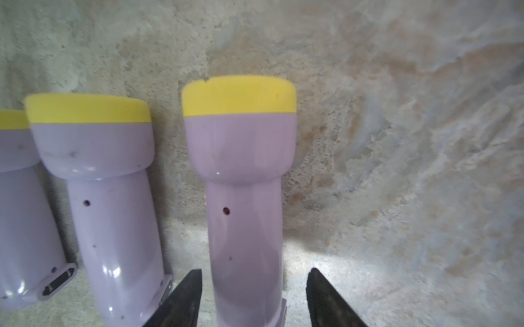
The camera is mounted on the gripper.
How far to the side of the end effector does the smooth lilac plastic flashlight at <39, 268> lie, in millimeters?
Looks like 143 millimeters to the left.
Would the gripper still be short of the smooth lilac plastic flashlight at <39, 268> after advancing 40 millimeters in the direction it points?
No.
